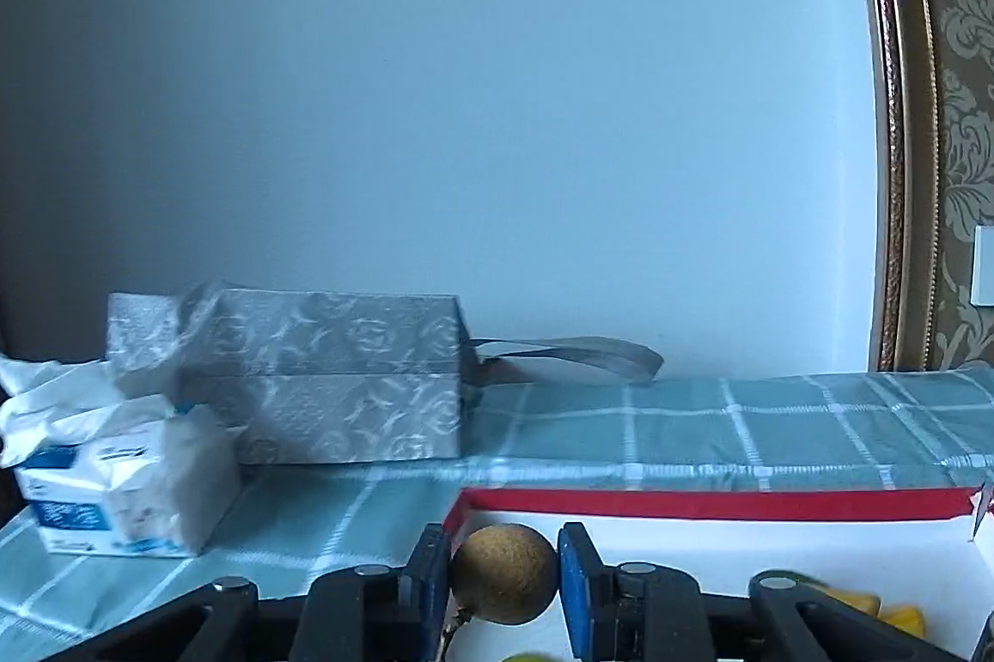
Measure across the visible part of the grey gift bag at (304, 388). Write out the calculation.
True size ≈ 12.1 cm
Edges: (301, 462), (308, 292)
Apparent size = sqrt((308 - 301)^2 + (462 - 292)^2) = 170 px
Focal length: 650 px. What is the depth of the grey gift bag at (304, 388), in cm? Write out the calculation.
Depth = focal length * true size / apparent size = 650 * 12.1 / 170 = 46.3 cm
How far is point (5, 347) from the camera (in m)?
0.84
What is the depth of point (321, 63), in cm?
65.7
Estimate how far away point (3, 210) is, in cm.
75.6
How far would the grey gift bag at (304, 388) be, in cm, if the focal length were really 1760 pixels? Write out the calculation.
Depth = focal length * true size / apparent size = 1760 * 12.1 / 170 = 125.3 cm
